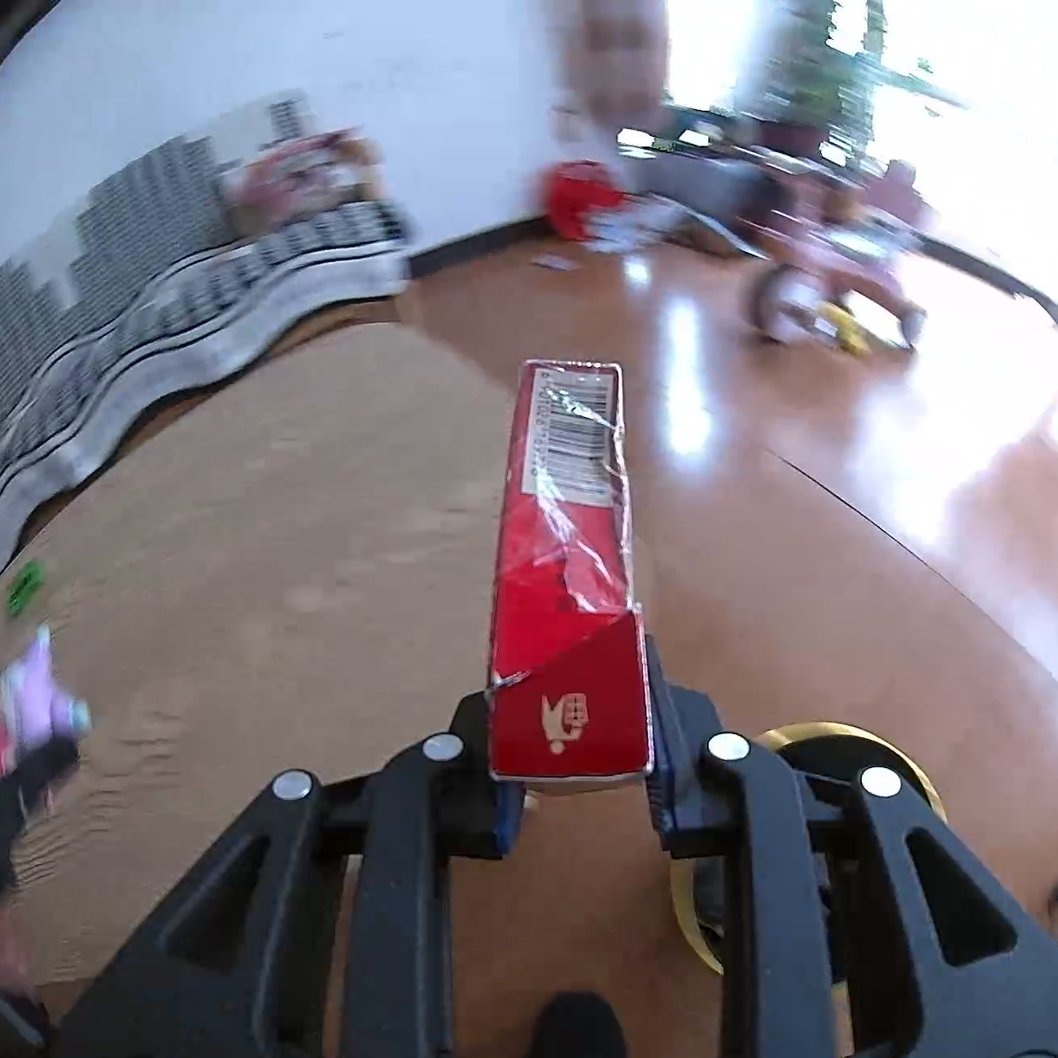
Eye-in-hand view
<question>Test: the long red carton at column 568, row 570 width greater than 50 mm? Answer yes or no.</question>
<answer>No</answer>
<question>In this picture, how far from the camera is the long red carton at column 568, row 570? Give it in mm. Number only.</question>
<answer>87</answer>
